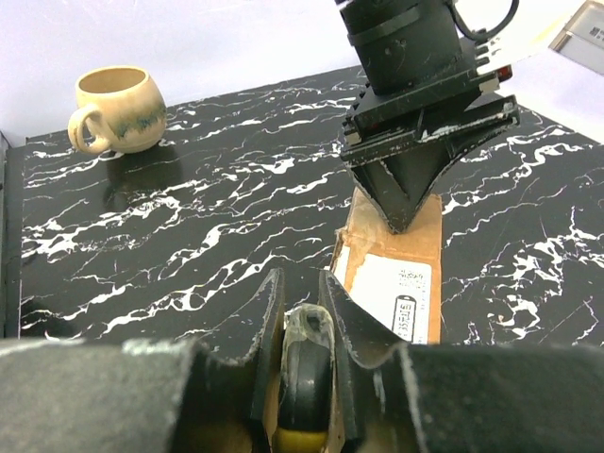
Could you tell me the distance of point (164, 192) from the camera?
0.43 m

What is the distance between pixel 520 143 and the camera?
0.50m

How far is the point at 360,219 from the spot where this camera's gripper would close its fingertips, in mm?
149

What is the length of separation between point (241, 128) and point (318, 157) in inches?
5.29

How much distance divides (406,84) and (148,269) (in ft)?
0.90

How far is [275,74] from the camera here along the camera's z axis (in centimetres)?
68.2

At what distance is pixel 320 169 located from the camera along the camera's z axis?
0.46 m

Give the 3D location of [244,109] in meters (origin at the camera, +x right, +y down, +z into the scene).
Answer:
(-0.096, -0.192, 0.582)

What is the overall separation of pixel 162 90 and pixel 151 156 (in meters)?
0.20

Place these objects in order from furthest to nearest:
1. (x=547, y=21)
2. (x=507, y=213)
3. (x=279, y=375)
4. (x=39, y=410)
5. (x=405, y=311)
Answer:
(x=507, y=213), (x=405, y=311), (x=547, y=21), (x=279, y=375), (x=39, y=410)

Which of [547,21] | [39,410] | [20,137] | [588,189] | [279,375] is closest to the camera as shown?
[39,410]

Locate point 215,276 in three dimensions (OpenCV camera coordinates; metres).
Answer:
(-0.083, 0.042, 0.341)

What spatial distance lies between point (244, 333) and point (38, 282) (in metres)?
0.34

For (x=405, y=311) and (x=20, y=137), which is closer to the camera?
(x=405, y=311)

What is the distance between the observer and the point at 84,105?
42.8 centimetres

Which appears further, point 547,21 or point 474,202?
point 474,202

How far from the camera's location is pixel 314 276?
33.9cm

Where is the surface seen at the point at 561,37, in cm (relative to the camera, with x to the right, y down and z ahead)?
(12.3, -9.3, 17.6)

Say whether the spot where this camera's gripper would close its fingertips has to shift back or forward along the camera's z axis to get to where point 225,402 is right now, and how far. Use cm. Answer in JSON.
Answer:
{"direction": "back", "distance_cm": 10.0}

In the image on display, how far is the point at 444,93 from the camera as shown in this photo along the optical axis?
0.20 m

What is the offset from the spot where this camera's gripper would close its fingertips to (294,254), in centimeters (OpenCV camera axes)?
(-0.9, 0.4, 21.1)

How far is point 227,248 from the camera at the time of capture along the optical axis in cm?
36.6

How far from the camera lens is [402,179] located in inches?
9.71

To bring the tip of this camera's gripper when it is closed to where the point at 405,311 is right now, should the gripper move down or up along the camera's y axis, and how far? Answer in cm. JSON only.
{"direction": "down", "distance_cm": 3.1}

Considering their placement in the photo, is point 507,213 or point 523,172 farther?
point 523,172

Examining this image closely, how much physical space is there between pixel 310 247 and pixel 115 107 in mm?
285

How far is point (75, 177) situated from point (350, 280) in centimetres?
39.0
